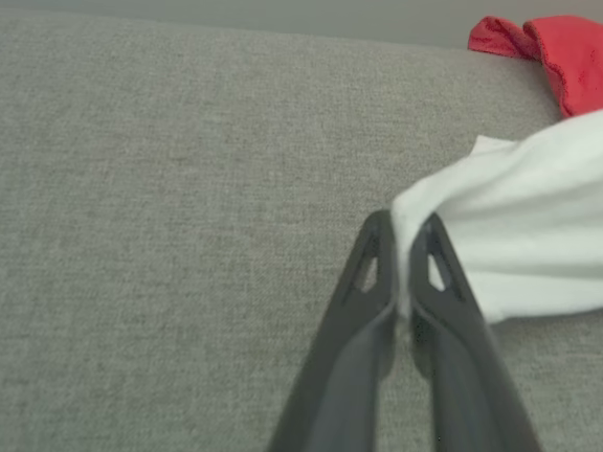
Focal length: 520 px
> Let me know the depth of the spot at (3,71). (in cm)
about 21.2 centimetres
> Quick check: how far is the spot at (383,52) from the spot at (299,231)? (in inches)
about 4.8 inches
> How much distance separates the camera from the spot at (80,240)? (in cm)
about 16.6 centimetres
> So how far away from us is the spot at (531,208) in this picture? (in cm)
about 12.8 centimetres
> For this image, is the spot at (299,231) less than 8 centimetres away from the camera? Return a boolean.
false
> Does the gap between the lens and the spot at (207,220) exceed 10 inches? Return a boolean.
false
